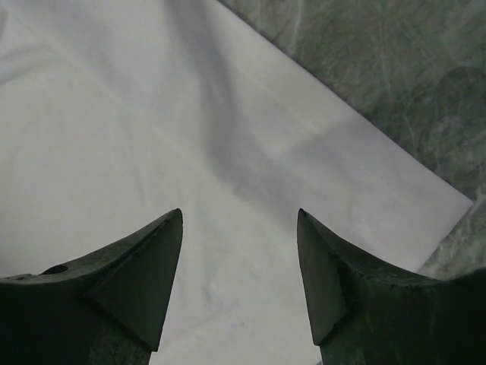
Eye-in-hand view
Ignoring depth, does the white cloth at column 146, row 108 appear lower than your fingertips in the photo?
no
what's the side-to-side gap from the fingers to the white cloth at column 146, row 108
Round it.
left 3 inches
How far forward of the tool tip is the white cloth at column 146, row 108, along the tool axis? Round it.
about 4 inches
